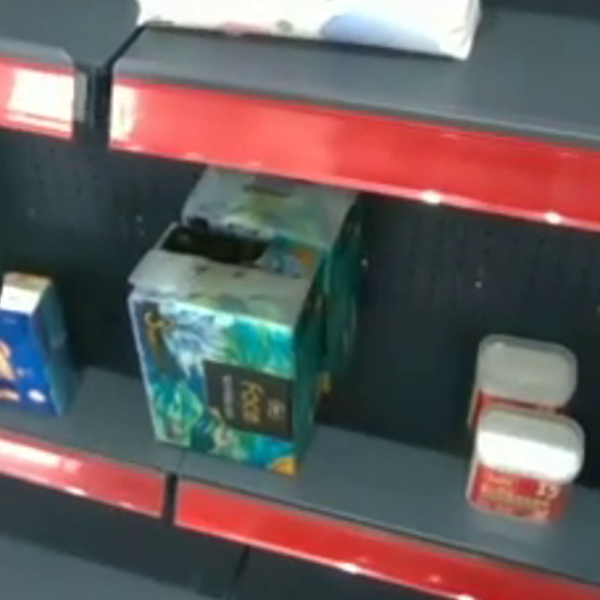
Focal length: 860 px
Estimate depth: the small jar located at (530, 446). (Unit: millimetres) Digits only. 673
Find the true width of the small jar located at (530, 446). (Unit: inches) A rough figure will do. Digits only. 3
